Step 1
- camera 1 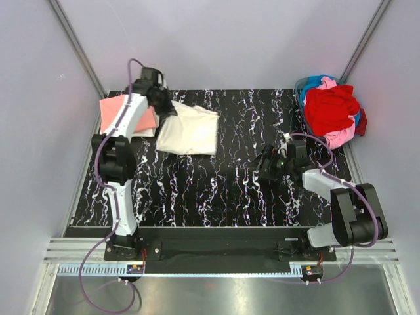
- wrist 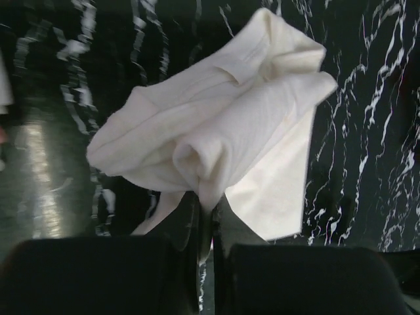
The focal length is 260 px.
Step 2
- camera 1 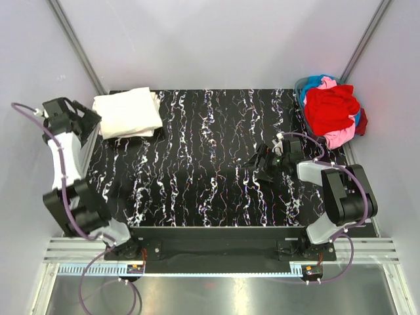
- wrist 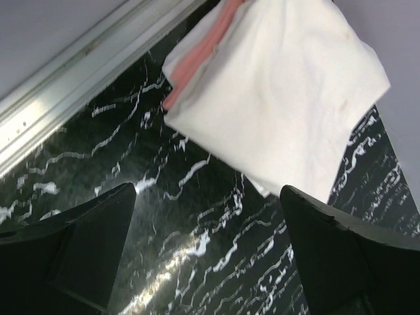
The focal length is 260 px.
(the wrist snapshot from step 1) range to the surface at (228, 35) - 25 cm.
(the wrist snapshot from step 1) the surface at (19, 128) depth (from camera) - 21 cm.
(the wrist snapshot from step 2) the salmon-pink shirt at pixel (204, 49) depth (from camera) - 26 cm.
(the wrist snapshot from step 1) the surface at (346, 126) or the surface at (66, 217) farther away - The surface at (346, 126).
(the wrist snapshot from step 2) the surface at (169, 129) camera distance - 32 cm.
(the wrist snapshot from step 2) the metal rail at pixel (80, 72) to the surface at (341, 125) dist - 33 cm.
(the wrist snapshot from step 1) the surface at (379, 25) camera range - 33 cm.
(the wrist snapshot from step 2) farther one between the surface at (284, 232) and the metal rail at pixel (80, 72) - The surface at (284, 232).
